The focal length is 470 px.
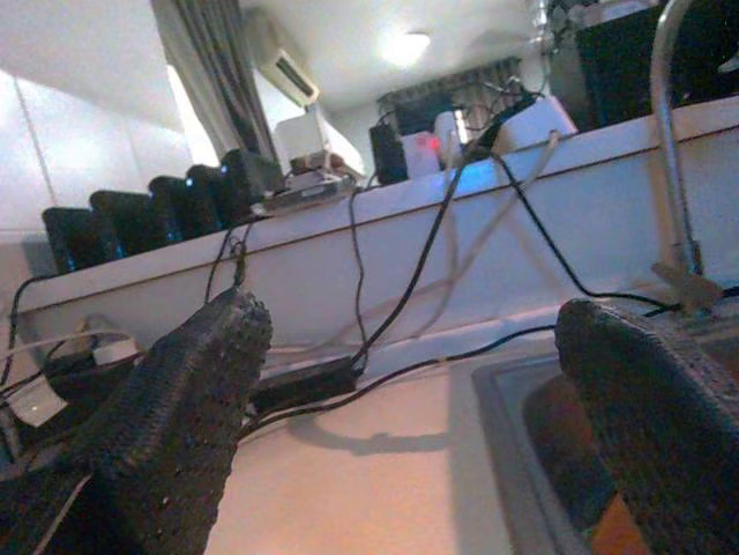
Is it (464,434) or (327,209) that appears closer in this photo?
(464,434)

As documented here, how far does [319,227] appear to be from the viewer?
603 mm

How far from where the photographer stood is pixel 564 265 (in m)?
0.514

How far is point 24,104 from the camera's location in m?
0.822

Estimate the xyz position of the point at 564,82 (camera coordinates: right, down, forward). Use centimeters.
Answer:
(30.1, -31.0, 72.9)

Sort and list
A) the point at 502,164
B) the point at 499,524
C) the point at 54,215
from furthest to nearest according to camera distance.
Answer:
the point at 54,215, the point at 502,164, the point at 499,524

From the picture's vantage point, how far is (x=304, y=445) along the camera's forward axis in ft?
1.574

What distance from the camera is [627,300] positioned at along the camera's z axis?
566 mm

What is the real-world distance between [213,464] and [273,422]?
509 mm

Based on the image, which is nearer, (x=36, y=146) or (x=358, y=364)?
(x=358, y=364)

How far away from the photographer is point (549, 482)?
32.0 cm

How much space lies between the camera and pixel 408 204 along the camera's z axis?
58.4cm

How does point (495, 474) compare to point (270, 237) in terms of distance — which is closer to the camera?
point (495, 474)

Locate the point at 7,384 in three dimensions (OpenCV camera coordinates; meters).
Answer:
(-0.501, 0.144, 0.632)

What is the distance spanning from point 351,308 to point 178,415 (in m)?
0.556

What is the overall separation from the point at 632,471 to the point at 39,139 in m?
1.036

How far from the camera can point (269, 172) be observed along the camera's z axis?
758 millimetres

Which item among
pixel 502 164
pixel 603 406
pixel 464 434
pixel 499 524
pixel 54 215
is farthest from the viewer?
pixel 54 215

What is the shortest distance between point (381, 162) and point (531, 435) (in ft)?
1.331

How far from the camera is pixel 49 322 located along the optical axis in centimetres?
71.2

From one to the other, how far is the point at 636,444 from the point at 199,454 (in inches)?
2.71

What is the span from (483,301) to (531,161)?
0.183 m

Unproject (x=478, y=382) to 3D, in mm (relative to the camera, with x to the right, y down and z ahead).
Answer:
(117, 116, 520)
